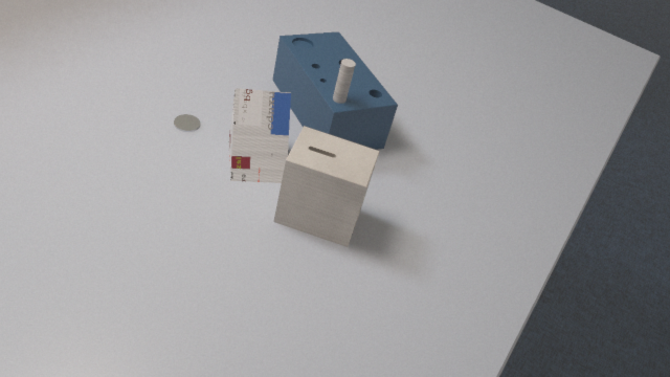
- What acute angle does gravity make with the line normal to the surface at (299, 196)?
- Around 90°
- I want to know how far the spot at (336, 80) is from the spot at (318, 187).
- Around 153 mm
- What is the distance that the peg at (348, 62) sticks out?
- Around 39 mm
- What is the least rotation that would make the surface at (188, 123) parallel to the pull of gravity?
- Around 90°
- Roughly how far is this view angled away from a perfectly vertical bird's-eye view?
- Around 48°
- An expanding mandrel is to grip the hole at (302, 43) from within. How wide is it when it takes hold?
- Around 22 mm
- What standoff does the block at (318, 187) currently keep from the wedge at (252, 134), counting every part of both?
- Around 6 mm
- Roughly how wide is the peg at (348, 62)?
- Around 12 mm
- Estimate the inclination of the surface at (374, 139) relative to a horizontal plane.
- Around 90°
